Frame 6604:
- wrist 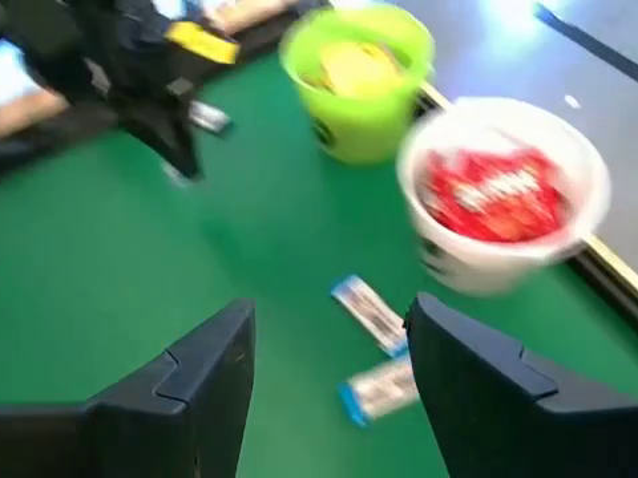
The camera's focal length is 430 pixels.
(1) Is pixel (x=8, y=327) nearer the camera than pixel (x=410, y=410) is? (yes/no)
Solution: No
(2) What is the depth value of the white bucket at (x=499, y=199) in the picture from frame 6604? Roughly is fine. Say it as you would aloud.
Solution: Thirty-four centimetres
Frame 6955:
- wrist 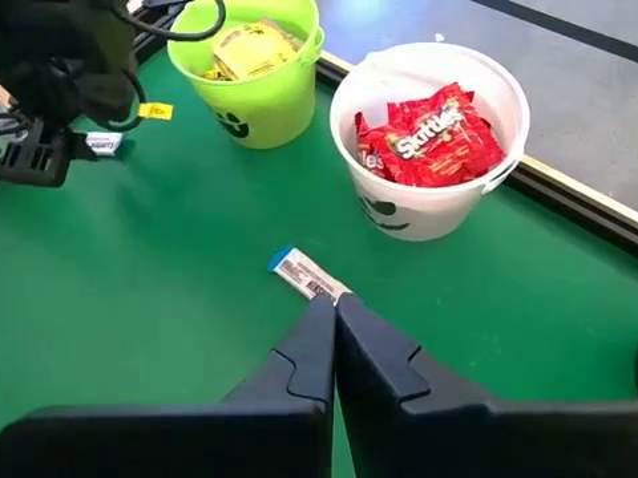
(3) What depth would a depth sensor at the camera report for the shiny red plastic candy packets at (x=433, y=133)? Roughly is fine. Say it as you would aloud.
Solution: Thirty-four centimetres
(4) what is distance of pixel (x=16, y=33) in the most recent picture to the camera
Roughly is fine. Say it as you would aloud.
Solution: Twenty-eight centimetres
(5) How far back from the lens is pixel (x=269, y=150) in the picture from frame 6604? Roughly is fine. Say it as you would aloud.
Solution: Fifty-four centimetres
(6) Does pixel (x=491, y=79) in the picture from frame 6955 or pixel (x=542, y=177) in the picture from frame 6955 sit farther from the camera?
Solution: Pixel (x=542, y=177) in the picture from frame 6955
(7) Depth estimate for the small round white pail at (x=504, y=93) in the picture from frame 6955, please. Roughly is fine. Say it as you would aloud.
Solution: Thirty-four centimetres
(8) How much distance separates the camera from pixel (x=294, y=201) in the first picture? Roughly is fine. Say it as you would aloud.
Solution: Forty-nine centimetres
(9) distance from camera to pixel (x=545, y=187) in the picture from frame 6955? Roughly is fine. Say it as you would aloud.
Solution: Forty-one centimetres
